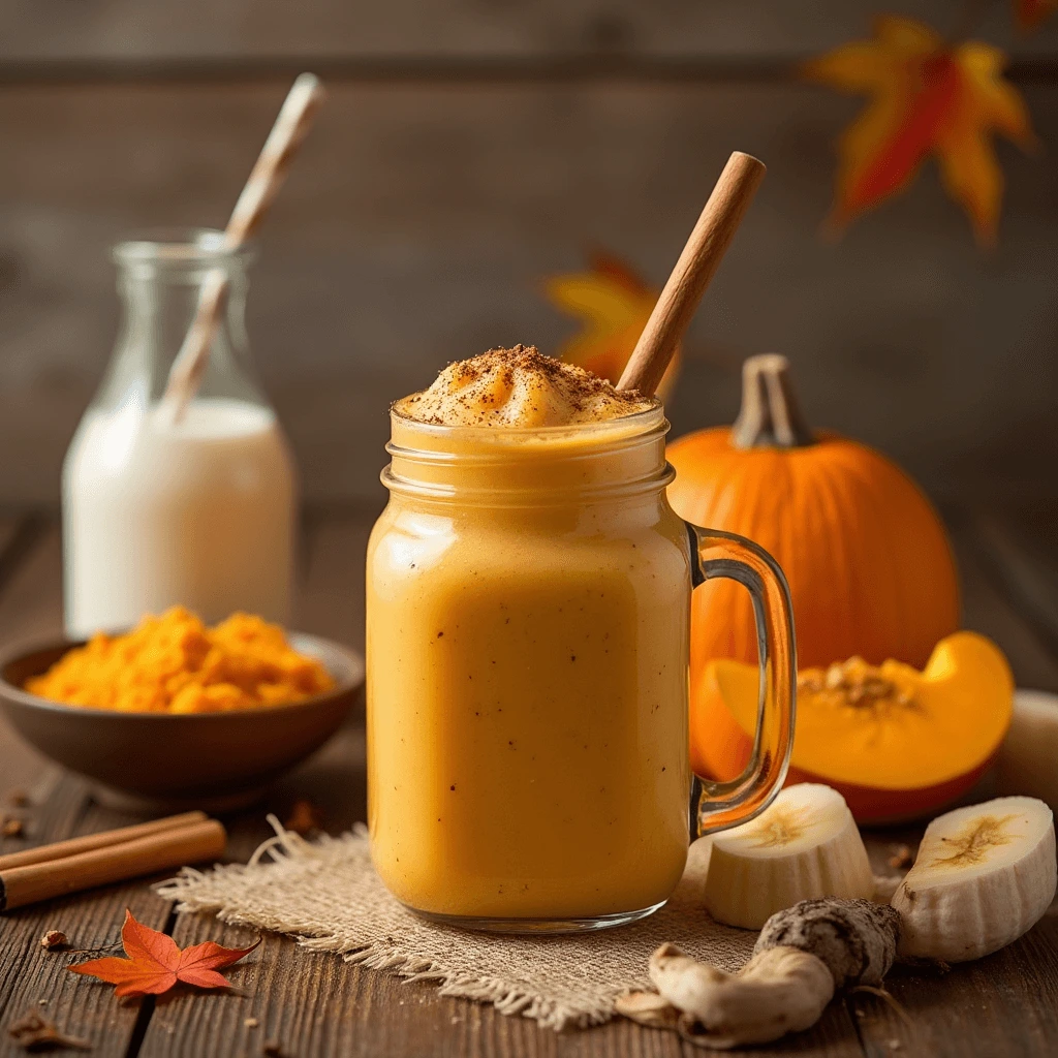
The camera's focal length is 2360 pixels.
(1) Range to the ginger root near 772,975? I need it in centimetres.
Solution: It's 56.9 centimetres away.
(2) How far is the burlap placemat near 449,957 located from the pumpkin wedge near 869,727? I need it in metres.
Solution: I get 0.155 metres.
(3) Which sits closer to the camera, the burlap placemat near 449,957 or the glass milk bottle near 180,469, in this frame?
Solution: The closer one is the burlap placemat.
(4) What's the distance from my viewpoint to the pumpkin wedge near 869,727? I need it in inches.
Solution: It's 27.1 inches away.
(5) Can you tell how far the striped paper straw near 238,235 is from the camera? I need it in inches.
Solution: Close to 33.1 inches.
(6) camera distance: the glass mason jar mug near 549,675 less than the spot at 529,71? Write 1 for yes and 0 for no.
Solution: 1
